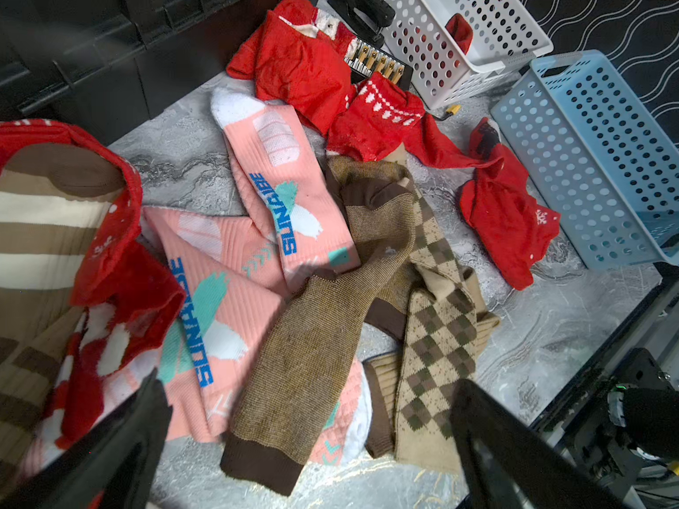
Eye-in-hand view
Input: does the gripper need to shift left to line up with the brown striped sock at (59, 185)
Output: yes
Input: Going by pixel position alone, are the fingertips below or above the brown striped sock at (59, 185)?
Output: In the camera image, the fingertips are below the brown striped sock at (59, 185).
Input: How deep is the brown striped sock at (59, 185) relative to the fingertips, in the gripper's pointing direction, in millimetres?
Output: It's 138 millimetres.
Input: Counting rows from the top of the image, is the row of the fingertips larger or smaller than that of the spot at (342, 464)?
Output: The row number is smaller for the fingertips.
